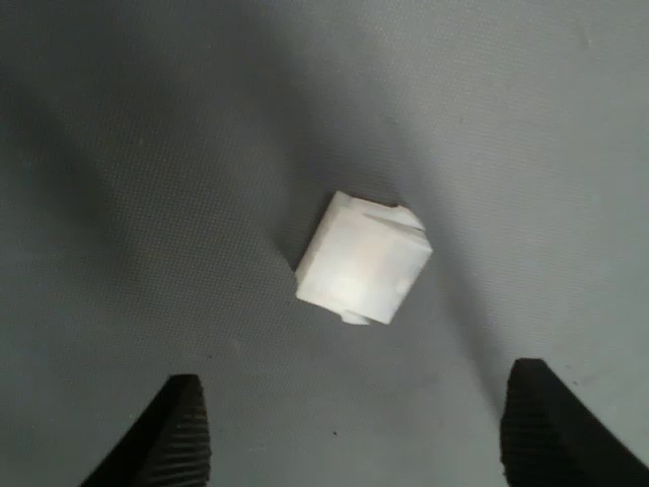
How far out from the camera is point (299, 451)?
0.176 meters

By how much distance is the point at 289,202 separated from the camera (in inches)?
5.61

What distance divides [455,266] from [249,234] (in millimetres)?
51

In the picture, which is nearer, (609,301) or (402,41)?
(402,41)

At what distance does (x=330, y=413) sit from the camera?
17.0 cm

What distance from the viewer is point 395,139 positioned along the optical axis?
13.7cm

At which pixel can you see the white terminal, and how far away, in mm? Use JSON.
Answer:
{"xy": [363, 261], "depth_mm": 139}

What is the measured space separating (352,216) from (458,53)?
0.041 meters

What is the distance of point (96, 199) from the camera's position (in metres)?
0.140

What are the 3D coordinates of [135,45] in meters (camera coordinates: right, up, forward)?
(-0.038, 0.040, 0.126)

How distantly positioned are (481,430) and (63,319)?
4.57 inches

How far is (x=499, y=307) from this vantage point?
15.8 centimetres

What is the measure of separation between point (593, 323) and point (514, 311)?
2.2 centimetres

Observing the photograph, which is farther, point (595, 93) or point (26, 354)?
point (26, 354)

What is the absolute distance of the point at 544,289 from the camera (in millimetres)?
156

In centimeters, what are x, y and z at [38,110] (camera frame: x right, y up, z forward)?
(-6.0, 2.8, 13.1)

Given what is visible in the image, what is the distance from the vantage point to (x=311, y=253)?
14.2 cm

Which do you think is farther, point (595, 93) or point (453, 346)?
point (453, 346)
